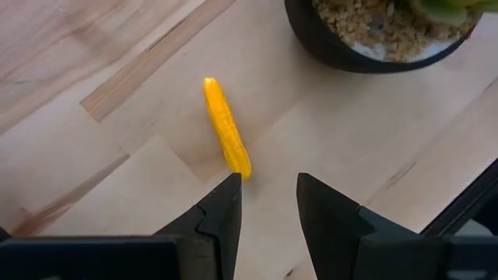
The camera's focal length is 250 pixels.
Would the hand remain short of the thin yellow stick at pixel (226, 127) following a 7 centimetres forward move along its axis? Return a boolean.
False
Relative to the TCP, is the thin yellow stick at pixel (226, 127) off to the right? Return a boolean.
False
